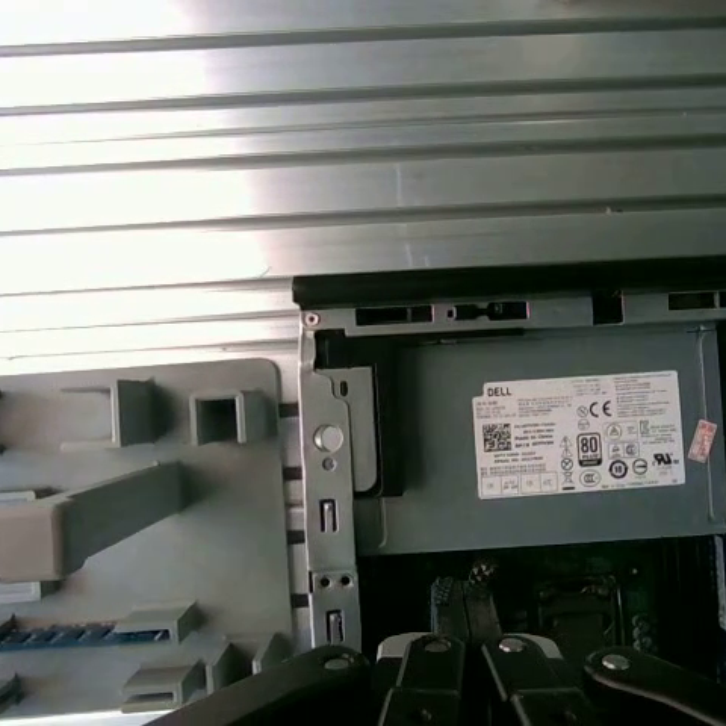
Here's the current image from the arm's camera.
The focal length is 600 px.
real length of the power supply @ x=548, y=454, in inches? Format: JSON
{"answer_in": 4.8}

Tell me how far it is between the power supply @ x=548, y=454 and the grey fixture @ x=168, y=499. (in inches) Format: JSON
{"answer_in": 9.4}

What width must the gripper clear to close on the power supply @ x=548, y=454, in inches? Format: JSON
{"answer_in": 3.1}

